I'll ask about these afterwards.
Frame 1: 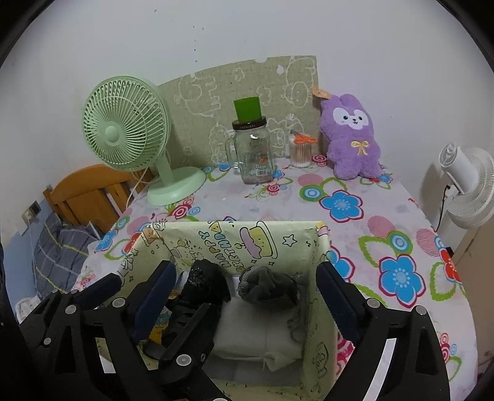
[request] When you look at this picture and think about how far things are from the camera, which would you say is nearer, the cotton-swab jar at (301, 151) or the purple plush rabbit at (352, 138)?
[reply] The purple plush rabbit
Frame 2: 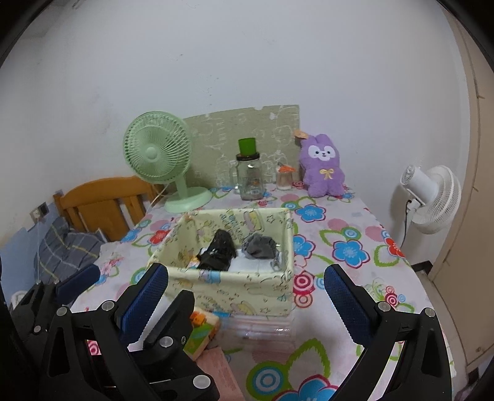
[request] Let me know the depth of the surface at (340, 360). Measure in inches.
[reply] Roughly 6.4 in
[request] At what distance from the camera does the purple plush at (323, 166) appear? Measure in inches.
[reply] Roughly 20.9 in
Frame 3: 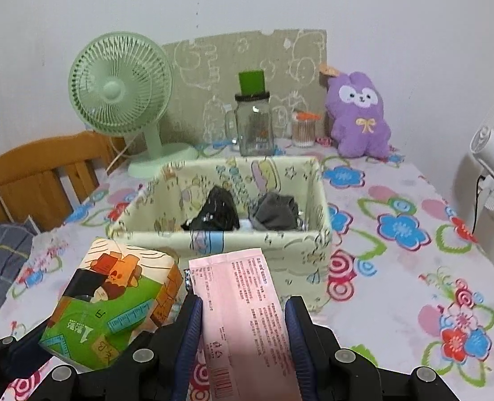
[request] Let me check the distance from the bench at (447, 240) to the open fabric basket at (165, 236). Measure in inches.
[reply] Roughly 14.1 in
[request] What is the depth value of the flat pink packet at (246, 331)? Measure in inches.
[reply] Roughly 4.2 in
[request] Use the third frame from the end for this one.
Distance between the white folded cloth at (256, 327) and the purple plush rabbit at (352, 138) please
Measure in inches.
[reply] Roughly 15.4 in
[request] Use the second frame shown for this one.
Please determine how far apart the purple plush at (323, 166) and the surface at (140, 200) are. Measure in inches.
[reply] Roughly 29.9 in
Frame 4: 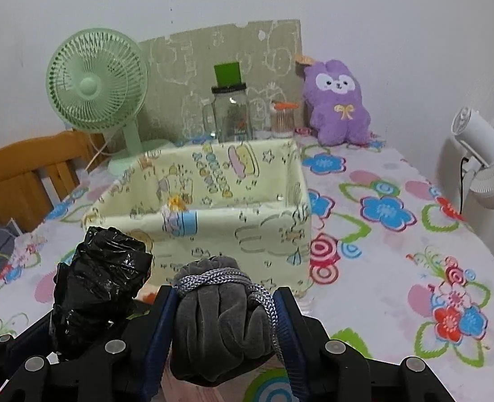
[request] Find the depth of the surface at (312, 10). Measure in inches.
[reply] Roughly 21.3 in
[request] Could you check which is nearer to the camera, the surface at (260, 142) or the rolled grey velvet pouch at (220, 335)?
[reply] The rolled grey velvet pouch at (220, 335)
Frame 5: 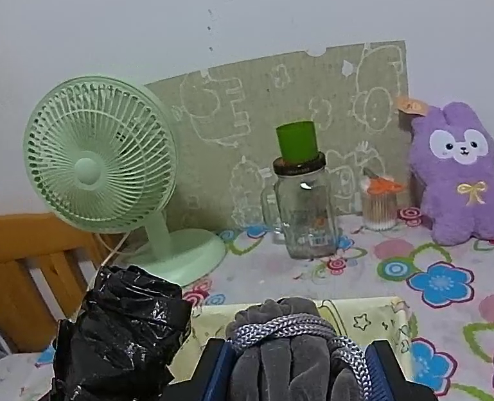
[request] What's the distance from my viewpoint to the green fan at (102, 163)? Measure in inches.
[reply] Roughly 17.9 in
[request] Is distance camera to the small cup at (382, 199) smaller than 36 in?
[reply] Yes
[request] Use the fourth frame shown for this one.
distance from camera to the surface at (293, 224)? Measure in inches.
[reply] Roughly 7.7 in
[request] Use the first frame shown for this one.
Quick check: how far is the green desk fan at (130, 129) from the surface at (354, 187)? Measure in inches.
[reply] Roughly 17.9 in
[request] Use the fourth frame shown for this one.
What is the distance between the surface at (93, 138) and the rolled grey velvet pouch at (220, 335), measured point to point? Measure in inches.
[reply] Roughly 28.6 in
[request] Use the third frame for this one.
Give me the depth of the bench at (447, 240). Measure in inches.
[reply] Roughly 12.0 in
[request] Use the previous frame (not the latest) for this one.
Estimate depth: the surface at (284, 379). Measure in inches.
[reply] Roughly 6.8 in
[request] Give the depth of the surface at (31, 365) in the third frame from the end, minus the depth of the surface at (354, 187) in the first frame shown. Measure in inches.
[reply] -10.4 in
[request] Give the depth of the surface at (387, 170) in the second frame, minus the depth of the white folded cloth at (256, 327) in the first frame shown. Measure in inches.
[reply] 18.4 in
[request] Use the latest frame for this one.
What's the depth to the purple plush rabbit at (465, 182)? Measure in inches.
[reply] Roughly 19.0 in
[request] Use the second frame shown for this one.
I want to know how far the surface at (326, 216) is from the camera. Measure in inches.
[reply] Roughly 18.0 in
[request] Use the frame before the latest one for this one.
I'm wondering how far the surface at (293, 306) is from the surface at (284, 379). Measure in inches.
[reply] Roughly 4.7 in
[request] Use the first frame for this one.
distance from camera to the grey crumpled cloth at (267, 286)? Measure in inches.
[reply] Roughly 5.9 in
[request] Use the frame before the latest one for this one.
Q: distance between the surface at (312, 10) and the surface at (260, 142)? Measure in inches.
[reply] Roughly 18.7 in
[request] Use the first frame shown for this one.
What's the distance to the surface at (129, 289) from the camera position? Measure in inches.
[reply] Roughly 6.2 in
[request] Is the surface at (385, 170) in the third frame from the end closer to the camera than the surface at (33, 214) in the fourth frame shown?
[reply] Yes
